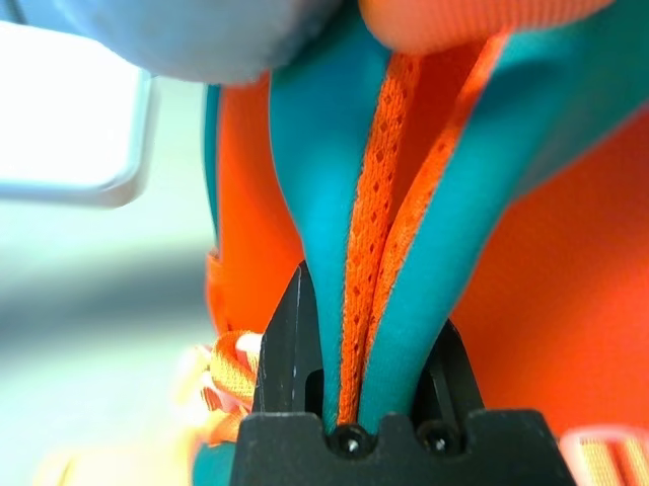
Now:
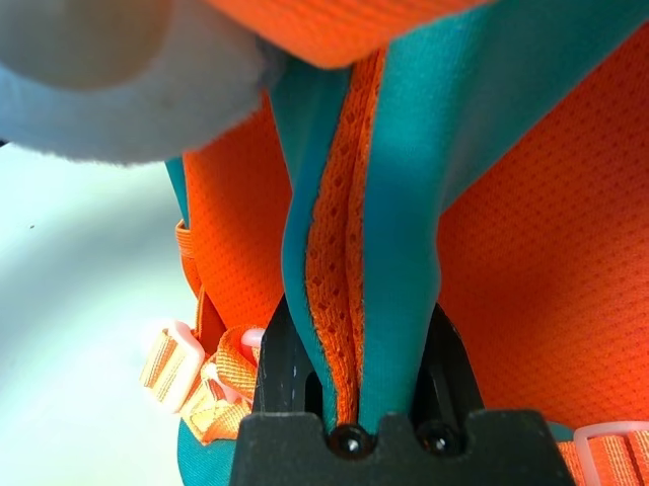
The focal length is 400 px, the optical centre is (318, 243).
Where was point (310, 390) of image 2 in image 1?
on the gripper
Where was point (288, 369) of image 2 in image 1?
on the gripper
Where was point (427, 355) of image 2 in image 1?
on the gripper
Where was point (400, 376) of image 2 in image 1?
moved
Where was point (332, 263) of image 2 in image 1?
moved
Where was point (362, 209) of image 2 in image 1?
moved
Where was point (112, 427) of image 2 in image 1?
out of view
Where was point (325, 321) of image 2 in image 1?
moved
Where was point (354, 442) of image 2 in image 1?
on the gripper
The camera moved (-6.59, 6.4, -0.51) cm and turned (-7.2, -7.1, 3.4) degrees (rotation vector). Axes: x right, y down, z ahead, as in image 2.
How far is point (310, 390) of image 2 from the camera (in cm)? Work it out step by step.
In image 1: it moves with the camera, so can't triangulate
Depth by eye ≈ 7.4 cm
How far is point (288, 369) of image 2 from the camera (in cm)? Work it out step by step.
In image 1: it moves with the camera, so can't triangulate
Depth by eye ≈ 7.7 cm
